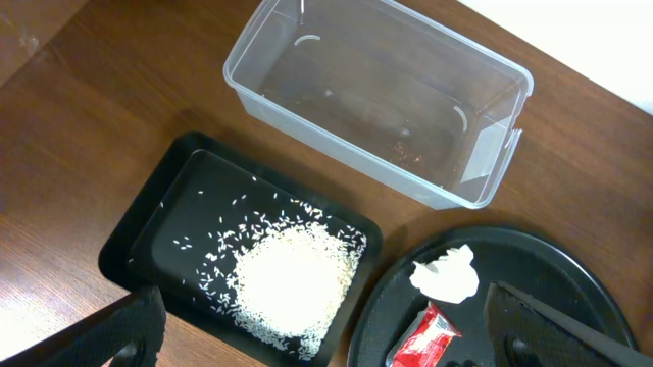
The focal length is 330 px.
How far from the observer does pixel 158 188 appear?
1.278 ft

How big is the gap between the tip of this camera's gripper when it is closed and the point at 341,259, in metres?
0.319

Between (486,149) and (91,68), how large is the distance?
0.517 metres

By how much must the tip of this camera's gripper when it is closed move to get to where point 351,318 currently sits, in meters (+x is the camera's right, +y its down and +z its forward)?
(0.029, 0.128, 0.303)

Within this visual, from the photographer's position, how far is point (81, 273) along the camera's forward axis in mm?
377

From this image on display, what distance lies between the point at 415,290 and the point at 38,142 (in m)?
0.501

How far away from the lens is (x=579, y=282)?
427 millimetres

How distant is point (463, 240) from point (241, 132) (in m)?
0.322

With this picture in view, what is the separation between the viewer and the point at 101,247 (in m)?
0.385

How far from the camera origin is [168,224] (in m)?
0.398

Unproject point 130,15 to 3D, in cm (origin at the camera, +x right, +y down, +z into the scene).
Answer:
(-27.5, -23.5, 45.5)

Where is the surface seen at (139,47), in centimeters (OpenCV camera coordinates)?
(-25.7, -18.7, 44.6)

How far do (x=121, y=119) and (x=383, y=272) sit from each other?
38.6cm

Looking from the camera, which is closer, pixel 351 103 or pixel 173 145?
pixel 173 145

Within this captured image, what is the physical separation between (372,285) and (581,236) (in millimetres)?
302

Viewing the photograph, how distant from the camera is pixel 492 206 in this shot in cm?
44.9

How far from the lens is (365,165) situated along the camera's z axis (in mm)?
395

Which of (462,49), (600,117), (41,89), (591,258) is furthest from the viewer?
(600,117)

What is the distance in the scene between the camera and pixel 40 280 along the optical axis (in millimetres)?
371

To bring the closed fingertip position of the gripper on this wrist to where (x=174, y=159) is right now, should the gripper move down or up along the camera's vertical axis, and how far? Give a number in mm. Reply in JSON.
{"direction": "up", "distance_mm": 64}

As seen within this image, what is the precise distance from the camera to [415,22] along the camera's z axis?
0.386 m

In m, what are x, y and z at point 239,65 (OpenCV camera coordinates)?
(-0.097, -0.131, 0.363)

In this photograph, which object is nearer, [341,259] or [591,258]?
[341,259]

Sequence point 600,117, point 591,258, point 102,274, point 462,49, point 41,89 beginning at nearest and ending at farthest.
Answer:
point 102,274 < point 462,49 < point 41,89 < point 591,258 < point 600,117

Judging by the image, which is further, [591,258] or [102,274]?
[591,258]

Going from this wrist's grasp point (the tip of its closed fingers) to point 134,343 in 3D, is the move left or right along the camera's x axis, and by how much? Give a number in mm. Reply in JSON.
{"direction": "left", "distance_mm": 47}

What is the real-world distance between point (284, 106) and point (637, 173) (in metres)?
0.524
